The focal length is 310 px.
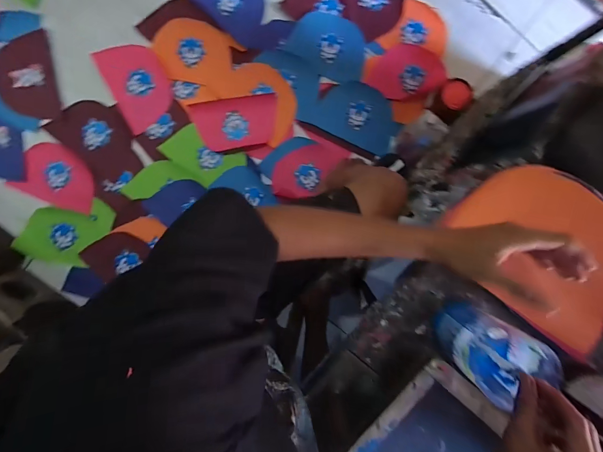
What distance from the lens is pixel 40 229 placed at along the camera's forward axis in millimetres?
1085

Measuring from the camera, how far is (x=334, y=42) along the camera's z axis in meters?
1.070

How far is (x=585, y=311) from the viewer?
19.12 inches

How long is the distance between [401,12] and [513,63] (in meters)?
0.431

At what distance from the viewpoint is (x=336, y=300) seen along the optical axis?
1.152 meters

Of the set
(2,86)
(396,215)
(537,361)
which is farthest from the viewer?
(2,86)

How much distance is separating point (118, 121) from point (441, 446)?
4.105 ft

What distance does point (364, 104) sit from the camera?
1073 millimetres

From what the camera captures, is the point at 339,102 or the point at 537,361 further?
the point at 339,102

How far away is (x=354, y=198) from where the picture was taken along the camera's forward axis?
520 millimetres

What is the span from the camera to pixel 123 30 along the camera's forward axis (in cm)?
103.7

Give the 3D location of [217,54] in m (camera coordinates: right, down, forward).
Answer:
(-0.285, -0.584, 1.055)

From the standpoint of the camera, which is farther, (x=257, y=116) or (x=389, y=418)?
(x=257, y=116)

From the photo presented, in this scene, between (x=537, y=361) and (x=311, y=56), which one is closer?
(x=537, y=361)

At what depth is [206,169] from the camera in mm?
1073

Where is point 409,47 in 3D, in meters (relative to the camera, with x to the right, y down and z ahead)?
(0.387, -0.638, 1.108)

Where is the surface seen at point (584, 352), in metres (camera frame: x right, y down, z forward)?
(0.461, 0.205, 0.505)

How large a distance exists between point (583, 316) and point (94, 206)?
4.375ft

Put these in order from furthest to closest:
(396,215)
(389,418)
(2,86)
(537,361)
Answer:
(2,86), (396,215), (389,418), (537,361)

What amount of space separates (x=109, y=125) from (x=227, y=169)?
429 millimetres

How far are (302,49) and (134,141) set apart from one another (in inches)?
26.10

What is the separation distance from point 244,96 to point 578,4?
121.5cm

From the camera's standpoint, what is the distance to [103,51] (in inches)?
41.01
